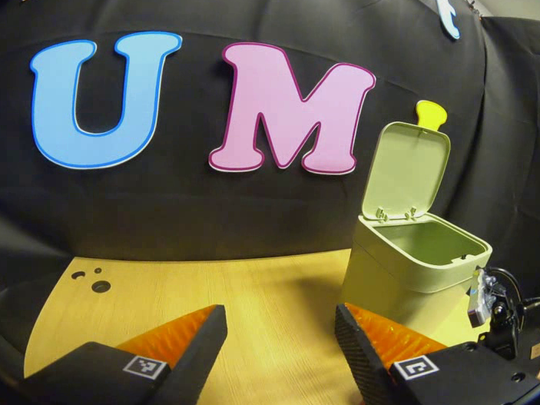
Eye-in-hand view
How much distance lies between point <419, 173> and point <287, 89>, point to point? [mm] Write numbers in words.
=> Three hundred twenty-five millimetres.
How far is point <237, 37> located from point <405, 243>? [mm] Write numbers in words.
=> Five hundred ninety-eight millimetres.
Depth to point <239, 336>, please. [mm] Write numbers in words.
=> Four hundred twenty-six millimetres.
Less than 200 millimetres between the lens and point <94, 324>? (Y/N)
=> N.
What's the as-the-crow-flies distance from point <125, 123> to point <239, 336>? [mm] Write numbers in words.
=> Five hundred twenty-four millimetres.
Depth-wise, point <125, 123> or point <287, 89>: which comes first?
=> Point <125, 123>.
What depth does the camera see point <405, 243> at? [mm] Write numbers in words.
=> Four hundred seventy-one millimetres.
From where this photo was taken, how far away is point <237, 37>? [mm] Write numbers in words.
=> Three hundred eighty millimetres.
